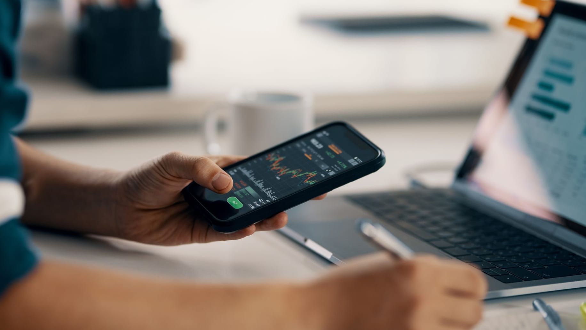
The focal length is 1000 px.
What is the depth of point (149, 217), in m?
0.79
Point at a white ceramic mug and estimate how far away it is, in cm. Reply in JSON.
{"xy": [259, 121], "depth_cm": 92.4}
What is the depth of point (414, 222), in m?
0.85
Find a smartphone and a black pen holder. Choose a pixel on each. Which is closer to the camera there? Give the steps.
Smartphone: pixel (286, 176), depth: about 77.0 cm
Black pen holder: pixel (122, 48), depth: about 113.2 cm
Comparison: 77.0 < 113.2
Closer to the camera: smartphone
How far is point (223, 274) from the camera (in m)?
0.77
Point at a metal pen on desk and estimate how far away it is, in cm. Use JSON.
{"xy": [384, 239], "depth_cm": 62.1}
